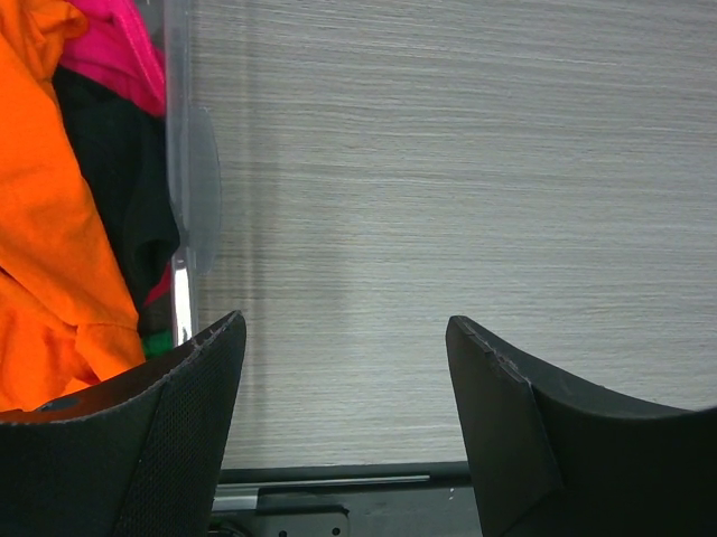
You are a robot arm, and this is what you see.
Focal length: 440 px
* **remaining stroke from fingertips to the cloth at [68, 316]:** 0.044 meters
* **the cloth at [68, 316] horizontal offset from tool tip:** 0.144 meters to the left
